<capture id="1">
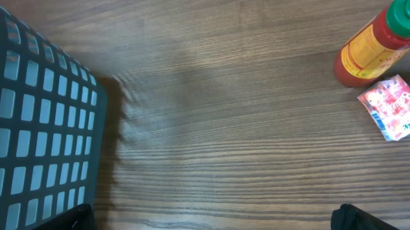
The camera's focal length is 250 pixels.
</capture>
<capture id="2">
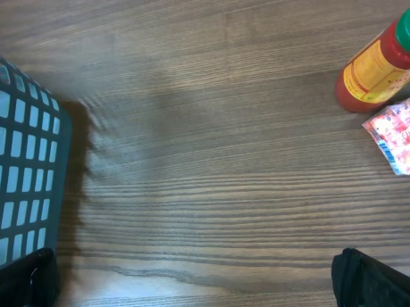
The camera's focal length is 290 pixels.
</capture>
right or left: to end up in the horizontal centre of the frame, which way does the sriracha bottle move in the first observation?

Left

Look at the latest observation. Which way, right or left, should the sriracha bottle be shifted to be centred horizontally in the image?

Left

